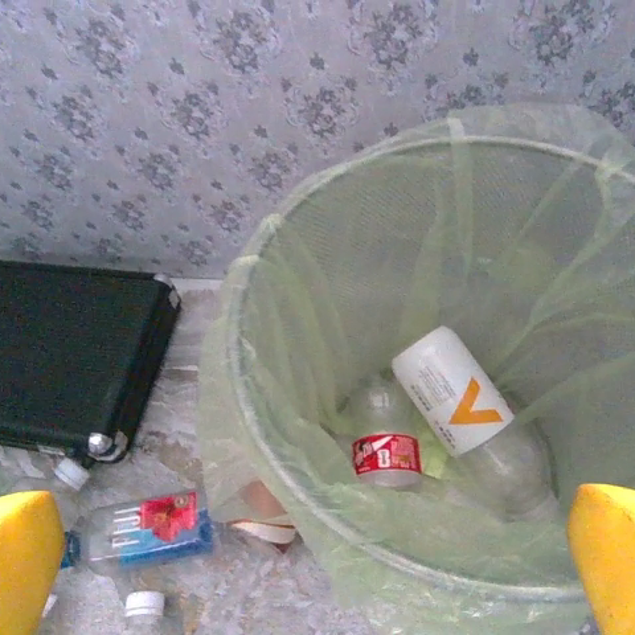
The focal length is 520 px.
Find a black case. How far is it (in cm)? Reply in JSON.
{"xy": [15, 353], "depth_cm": 54.1}
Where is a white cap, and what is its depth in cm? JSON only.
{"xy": [68, 470], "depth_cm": 49.2}
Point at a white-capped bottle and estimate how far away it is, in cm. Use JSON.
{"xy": [503, 457], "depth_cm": 42.9}
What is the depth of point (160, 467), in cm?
52.7
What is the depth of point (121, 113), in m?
0.465
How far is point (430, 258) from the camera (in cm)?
38.2
